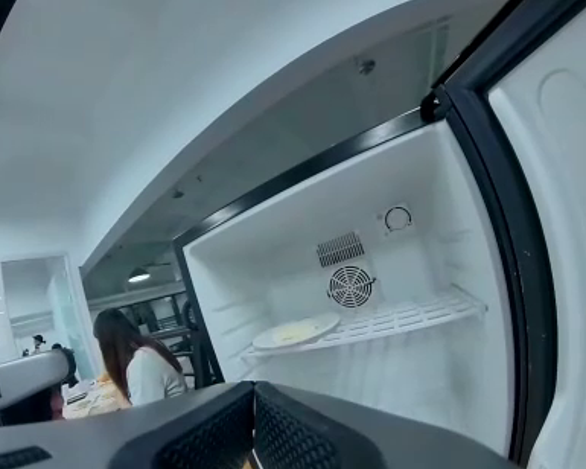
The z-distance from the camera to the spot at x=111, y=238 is 2102 mm.
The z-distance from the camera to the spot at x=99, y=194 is 2061 mm.
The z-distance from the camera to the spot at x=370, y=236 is 434 mm.
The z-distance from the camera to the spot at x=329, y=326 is 322 mm.
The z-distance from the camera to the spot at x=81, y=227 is 2330 mm.
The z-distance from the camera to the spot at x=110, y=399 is 805 mm.
